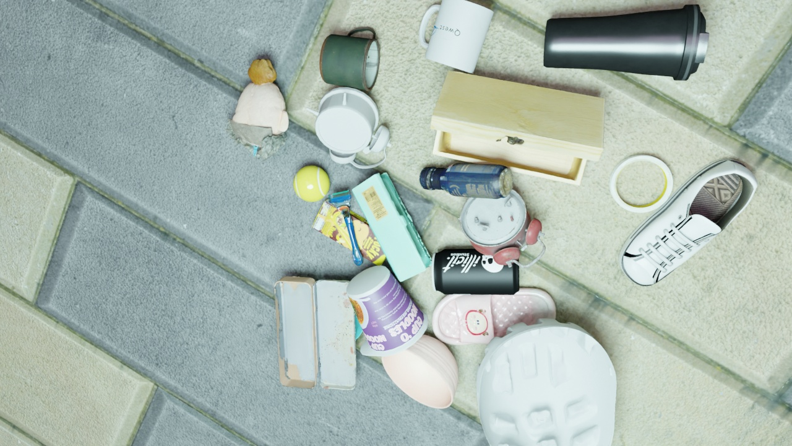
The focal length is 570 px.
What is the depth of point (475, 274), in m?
0.947
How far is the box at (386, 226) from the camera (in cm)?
98.1
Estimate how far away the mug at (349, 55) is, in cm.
95.1
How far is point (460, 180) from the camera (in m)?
0.914
